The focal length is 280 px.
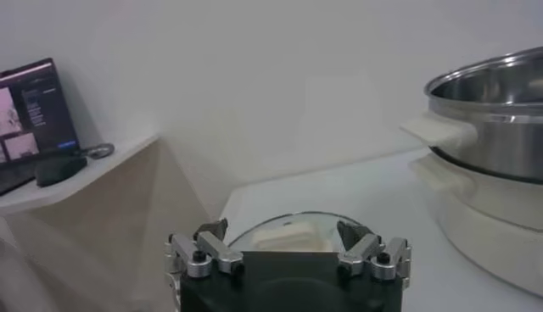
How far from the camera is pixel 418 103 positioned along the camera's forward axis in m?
0.672

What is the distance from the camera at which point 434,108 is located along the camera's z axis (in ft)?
1.077

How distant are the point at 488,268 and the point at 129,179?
847 mm

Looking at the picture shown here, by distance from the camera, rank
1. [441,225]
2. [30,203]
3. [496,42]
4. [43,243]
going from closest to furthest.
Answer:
[441,225] < [30,203] < [496,42] < [43,243]

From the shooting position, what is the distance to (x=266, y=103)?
711 mm

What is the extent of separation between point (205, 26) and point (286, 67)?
21.6cm

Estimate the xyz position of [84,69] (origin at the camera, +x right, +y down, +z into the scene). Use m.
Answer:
(-0.497, -0.230, 0.729)

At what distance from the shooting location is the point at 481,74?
41.0cm

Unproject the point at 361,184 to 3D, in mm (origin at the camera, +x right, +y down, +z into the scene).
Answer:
(198, 60, 621)

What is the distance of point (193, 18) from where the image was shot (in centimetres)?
66.2

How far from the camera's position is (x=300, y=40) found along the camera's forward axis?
655 mm

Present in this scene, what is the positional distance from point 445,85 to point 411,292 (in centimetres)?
29.0

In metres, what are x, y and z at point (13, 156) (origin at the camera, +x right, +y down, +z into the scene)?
(-0.716, -0.003, 0.765)

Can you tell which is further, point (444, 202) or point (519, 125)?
point (444, 202)

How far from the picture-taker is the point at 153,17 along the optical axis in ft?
2.198

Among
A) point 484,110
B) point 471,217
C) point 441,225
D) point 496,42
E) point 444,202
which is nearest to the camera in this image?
point 484,110

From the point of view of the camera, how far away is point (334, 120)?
70.7 cm

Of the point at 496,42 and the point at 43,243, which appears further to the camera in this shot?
the point at 43,243

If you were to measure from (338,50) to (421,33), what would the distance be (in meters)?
0.184

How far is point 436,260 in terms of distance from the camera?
0.384 m

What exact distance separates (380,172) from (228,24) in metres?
0.498

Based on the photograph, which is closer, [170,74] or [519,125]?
[519,125]

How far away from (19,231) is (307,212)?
101.1 cm
